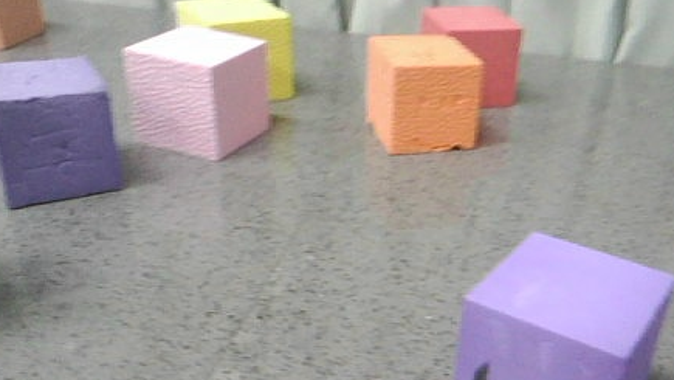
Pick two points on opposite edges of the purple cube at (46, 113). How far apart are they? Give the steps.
Real size ≈ 7.8 cm
Opposite edges: (37, 61), (61, 198)
Size in the image = sqrt((61 - 37)^2 + (198 - 61)^2) = 139 px
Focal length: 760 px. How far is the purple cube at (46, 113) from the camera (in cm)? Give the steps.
Depth = focal length * real size / size in the image = 760 * 7.8 / 139 = 42.6 cm
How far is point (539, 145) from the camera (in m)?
0.537
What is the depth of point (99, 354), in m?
0.314
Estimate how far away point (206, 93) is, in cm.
45.0
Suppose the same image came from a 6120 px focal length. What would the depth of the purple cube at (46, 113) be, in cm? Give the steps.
Depth = focal length * real size / size in the image = 6120 * 7.8 / 139 = 343.4 cm
